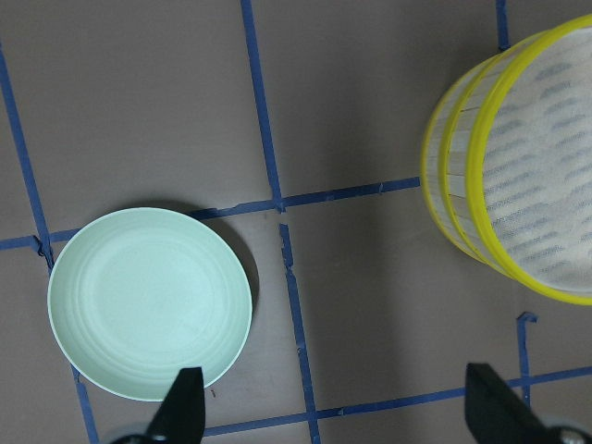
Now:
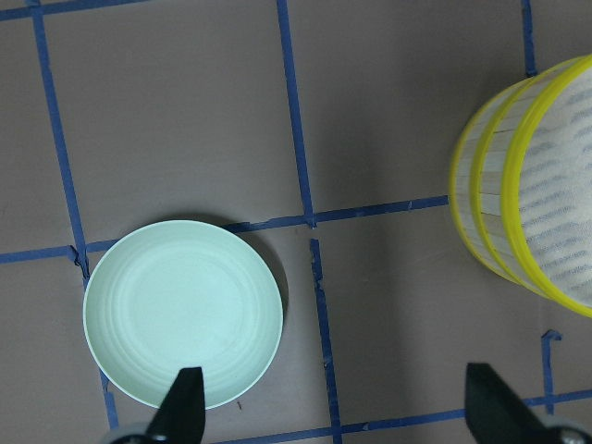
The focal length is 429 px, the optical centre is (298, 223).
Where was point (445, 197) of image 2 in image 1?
[416, 179]
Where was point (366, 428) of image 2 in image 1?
[342, 413]
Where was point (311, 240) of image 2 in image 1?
[280, 226]
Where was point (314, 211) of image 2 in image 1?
[283, 195]
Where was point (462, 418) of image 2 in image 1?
[437, 401]
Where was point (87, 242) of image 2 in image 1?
[50, 232]
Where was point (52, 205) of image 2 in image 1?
[12, 195]
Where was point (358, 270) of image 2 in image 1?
[329, 255]
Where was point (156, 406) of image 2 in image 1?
[131, 398]
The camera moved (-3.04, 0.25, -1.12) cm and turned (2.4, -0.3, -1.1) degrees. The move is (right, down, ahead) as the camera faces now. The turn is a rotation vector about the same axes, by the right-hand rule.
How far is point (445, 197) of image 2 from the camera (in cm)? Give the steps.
Same point in image 1: (416, 179)
Lens distortion: small
Without the rotation = (416, 179) rotated by (-2.4, 0.3, 1.1) degrees = (419, 199)
Disparity in x = 419 - 445 = -26 px
Pixels from centre = 419 - 298 = 121 px
Depth = (focal length * move right - pixels from centre * move ahead) / disparity = (429 * (-3.04) - 121 * (-1.12)) / (-26) = (-1304.16 - (-135.52)) / (-26) = -1168.64 / (-26) = 44.9 cm
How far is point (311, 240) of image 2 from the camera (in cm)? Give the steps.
Same point in image 1: (280, 226)
Lens distortion: small
Without the rotation = (280, 226) rotated by (-2.4, 0.3, 1.1) degrees = (282, 244)
Disparity in x = 282 - 311 = -29 px
Pixels from centre = 282 - 298 = -16 px
Depth = (focal length * move right - pixels from centre * move ahead) / disparity = (429 * (-3.04) - (-16) * (-1.12)) / (-29) = (-1304.16 - 17.92) / (-29) = -1322.08 / (-29) = 45.6 cm
